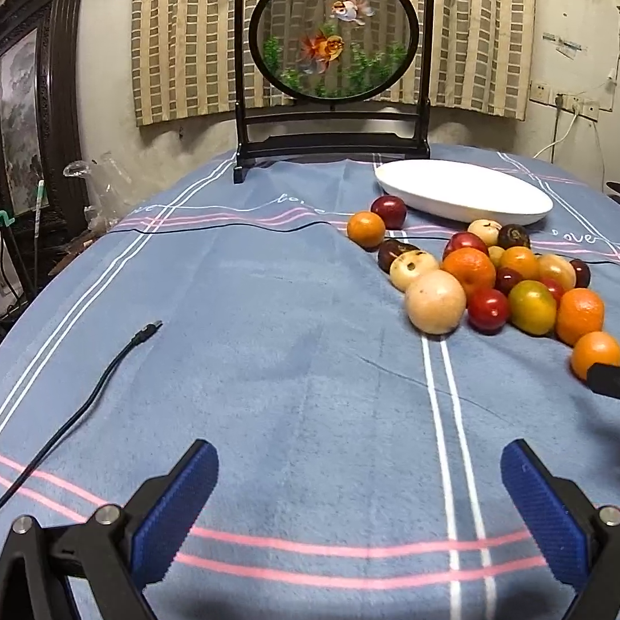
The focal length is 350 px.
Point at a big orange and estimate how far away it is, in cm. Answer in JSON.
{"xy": [581, 310], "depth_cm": 21.4}
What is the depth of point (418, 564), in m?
0.115
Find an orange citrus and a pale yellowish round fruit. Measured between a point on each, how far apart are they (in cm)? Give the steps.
Orange citrus: pixel (597, 346), depth ~ 19.2 cm
Pale yellowish round fruit: pixel (436, 297), depth ~ 22.7 cm
Gap across the image ~ 11.1 cm
Depth gap = 22.7 - 19.2 = 3.5 cm
Distance = sqrt(gap across the image**2 + depth gap**2) = sqrt(11.1**2 + 3.5**2) = 11.6 cm
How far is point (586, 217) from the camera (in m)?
0.453
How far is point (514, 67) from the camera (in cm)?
83.0
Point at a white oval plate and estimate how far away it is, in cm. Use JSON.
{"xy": [461, 191], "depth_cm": 49.1}
